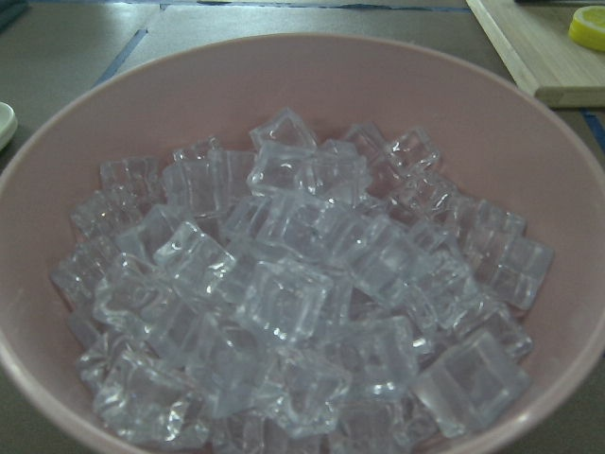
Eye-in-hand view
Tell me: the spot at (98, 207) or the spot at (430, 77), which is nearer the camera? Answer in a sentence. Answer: Depth-wise, of the spot at (98, 207) and the spot at (430, 77), the nearer is the spot at (98, 207).
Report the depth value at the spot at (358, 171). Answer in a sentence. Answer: From the lens, the spot at (358, 171) is about 200 millimetres away.
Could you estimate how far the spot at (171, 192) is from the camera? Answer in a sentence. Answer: The range from the camera to the spot at (171, 192) is 190 millimetres.
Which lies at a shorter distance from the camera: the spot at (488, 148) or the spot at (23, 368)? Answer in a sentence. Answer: Looking at the spot at (488, 148) and the spot at (23, 368), the camera sits closer to the spot at (23, 368).
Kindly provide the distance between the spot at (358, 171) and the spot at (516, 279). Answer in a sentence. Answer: In the real scene, the spot at (358, 171) and the spot at (516, 279) are separated by 80 millimetres, point to point.
